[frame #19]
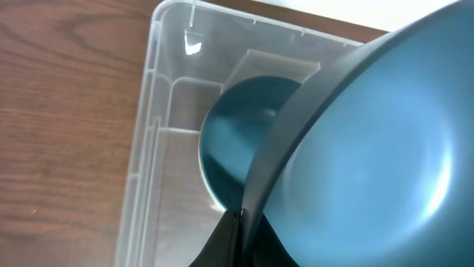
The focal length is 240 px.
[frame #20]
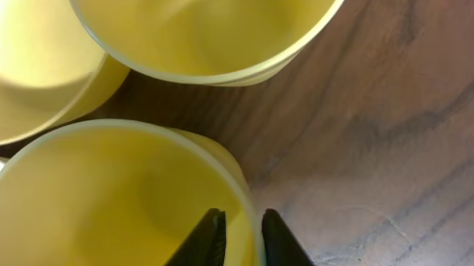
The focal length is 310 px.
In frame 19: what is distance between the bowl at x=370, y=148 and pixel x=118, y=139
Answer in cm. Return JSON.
{"result_cm": 27.1}
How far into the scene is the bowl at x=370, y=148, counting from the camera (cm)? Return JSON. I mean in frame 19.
{"result_cm": 13.4}
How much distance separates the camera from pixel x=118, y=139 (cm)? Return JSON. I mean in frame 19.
{"result_cm": 29.1}
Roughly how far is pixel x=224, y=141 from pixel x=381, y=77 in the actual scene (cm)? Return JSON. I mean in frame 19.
{"result_cm": 15.7}
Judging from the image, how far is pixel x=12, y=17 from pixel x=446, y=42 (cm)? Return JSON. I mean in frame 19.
{"result_cm": 41.5}
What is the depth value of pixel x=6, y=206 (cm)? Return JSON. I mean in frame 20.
{"result_cm": 9.6}
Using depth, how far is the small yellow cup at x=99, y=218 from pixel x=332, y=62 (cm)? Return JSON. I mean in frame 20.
{"result_cm": 12.7}
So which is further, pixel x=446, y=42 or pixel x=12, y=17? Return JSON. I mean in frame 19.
{"result": "pixel x=12, y=17"}
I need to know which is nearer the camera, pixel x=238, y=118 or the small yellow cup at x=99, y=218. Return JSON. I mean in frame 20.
{"result": "small yellow cup at x=99, y=218"}
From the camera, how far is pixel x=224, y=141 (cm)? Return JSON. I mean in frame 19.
{"result_cm": 24.4}
